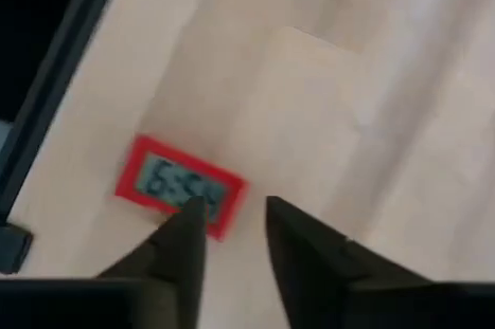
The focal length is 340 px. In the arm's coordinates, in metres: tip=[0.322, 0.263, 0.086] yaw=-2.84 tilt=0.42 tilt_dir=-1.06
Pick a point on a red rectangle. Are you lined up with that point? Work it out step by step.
Red rectangle: pixel (179, 188)
Where the gripper would land: (234, 193)
Offset right in the image ~ -0.028 m
Offset up in the image ~ 0.002 m
Image right, in the arm's axes = (cos(yaw), sin(yaw)) = (cos(-2.84), sin(-2.84)) = (-0.955, -0.297)
Image up, in the arm's axes = (-sin(yaw), cos(yaw)) = (0.297, -0.955)
Move = offset right * image right + offset up * image up = -0.028 * (-0.955, -0.297) + 0.002 * (0.297, -0.955) = (0.027, 0.006) m
New position = tip + move = (0.322, 0.263) + (0.027, 0.006) = (0.349, 0.269) m
Length of the move = sqrt(0.027**2 + 0.006**2) = 0.028 m
Lined up (within 0.02 m)? 0.028 >= 0.02, so no
